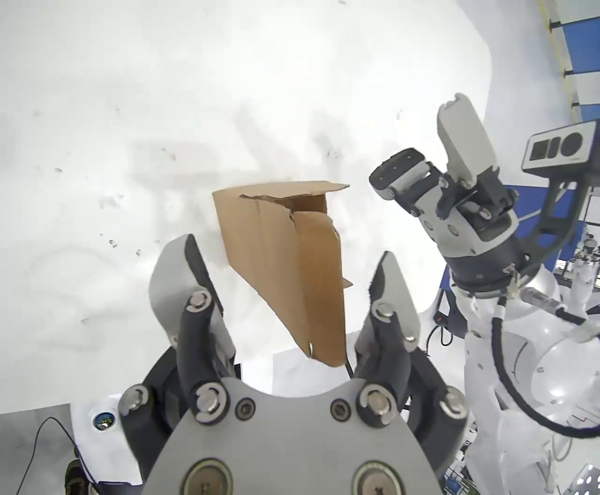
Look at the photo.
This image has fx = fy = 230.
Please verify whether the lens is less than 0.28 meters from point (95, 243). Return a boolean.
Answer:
true
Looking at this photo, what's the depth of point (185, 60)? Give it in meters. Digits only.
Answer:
0.180
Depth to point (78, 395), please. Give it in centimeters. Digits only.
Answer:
19.9
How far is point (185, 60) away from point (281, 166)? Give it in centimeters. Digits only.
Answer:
12.6
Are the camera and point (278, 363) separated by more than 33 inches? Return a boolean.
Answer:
true
